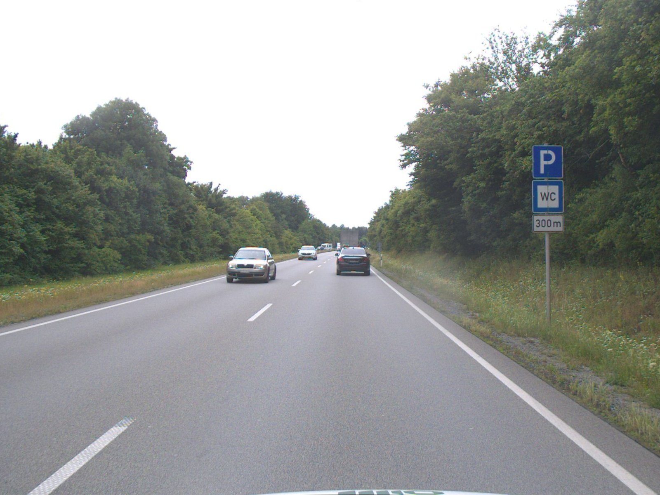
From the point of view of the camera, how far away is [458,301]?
20078 mm

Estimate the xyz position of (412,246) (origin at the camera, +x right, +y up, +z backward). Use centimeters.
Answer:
(912, 9, -7329)

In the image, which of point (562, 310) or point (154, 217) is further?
point (154, 217)

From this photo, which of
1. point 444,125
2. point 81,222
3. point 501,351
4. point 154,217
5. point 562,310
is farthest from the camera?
point 154,217

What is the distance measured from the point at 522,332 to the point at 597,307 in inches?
183

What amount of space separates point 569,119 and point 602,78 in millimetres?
4256

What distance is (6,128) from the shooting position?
31.6 metres

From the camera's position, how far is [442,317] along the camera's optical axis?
1458 centimetres

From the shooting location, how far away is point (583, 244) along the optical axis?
19.1m

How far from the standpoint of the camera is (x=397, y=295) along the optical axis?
20.8 meters

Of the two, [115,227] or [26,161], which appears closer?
[26,161]

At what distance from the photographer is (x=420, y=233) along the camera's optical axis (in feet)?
206

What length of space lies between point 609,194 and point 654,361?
411 inches

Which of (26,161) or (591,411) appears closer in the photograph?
(591,411)

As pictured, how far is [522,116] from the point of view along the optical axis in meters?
22.3

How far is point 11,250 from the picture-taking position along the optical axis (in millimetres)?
32879

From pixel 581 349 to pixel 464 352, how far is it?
169 centimetres

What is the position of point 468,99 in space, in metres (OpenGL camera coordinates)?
(6.79, 6.90, -32.38)

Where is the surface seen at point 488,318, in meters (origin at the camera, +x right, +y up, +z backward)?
(3.45, -1.48, -14.41)

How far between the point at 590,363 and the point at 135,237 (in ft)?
138

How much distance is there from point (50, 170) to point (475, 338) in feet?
104

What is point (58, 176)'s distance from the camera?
38.6 metres

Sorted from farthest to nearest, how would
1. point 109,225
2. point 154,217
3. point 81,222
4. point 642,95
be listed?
point 154,217 > point 109,225 > point 81,222 > point 642,95
